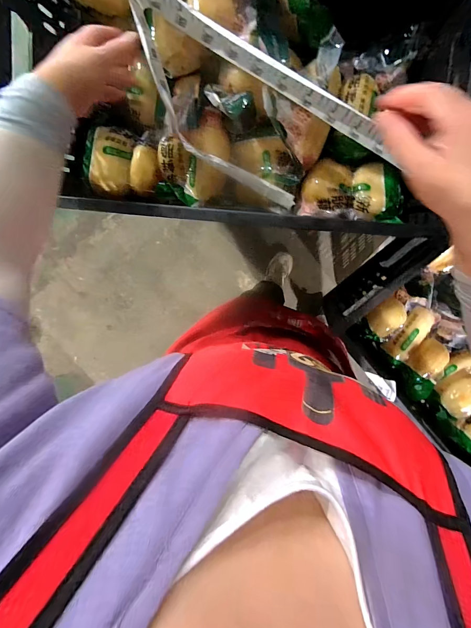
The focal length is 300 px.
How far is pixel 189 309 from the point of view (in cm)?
144.1

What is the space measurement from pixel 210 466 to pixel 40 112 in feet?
1.199

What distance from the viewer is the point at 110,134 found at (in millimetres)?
501

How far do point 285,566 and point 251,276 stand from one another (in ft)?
3.902

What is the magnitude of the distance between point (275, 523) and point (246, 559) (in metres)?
0.024

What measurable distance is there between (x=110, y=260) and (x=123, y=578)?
4.748 ft

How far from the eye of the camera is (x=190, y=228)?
1366 millimetres

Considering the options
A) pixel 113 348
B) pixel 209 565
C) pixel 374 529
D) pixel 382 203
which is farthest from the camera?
pixel 113 348

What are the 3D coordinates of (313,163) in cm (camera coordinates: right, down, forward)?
(12.4, -24.8, 43.6)

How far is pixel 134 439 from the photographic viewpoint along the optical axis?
218mm

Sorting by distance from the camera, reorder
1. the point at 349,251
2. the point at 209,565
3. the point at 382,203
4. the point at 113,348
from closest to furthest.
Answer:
the point at 209,565, the point at 382,203, the point at 349,251, the point at 113,348

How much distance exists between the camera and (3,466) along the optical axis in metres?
0.194

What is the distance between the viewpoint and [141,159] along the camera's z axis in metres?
0.504

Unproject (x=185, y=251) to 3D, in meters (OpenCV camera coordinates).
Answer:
(-0.222, -0.325, 1.397)

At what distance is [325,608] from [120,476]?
12.7 cm

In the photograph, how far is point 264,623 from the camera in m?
0.178

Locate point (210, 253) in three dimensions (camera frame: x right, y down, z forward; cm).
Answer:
(-10.6, -31.1, 137.2)

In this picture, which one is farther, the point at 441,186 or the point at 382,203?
the point at 382,203

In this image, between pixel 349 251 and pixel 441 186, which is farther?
pixel 349 251

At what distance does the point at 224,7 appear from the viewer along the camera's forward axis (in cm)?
35.9

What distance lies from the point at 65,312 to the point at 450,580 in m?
1.681

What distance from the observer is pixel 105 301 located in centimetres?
154.1

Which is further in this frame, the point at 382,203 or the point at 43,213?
the point at 382,203
